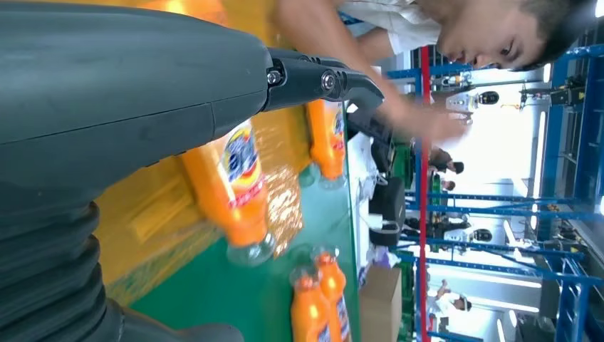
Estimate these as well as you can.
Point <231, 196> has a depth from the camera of 32.0 cm.
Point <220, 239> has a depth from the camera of 40.6 cm.
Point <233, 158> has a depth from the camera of 31.6 cm.
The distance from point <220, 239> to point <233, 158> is 14.3 cm.
